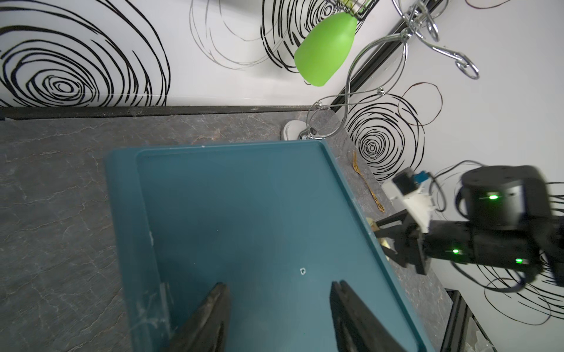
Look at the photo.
depth from camera for the surface at (477, 187)
A) 137 millimeters
B) 243 millimeters
B
What's the z-distance of the surface at (120, 141) from the camera?
A) 222 millimeters
B) 153 millimeters
C) 321 millimeters
C
what's the real distance the surface at (467, 96) to the surface at (450, 143)
A) 66 millimeters
B) 124 millimeters
B
From this vantage point, how far off is the surface at (379, 25)?
A) 884 millimeters
B) 352 millimeters
C) 558 millimeters
C
quick check: the surface at (450, 143) or the surface at (314, 84) closer to cam?
A) the surface at (450, 143)
B) the surface at (314, 84)
B
Say the depth of the surface at (467, 96).
A) 925 millimeters
B) 533 millimeters
B
How far off is the surface at (477, 187) from the surface at (120, 141)?
A) 516 millimeters
B) 276 millimeters
A
So how far away from us is the surface at (323, 149) in this picture?
A) 649 millimeters
B) 374 millimeters
C) 124 millimeters
D) 215 millimeters
D
